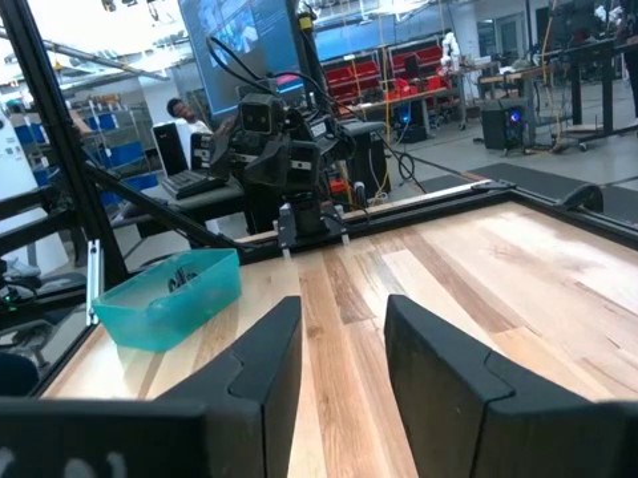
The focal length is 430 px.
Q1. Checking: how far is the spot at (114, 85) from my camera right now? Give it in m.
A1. It's about 4.237 metres away.

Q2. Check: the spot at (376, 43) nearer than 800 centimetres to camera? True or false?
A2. true

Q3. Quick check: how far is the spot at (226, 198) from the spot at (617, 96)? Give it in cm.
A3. Approximately 446.0 centimetres.

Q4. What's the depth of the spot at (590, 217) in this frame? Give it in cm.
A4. It's roughly 61.4 centimetres from the lens.

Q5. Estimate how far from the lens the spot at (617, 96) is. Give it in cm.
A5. That's 412.0 centimetres.

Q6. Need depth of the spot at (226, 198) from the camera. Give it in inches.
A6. Roughly 44.0 inches.

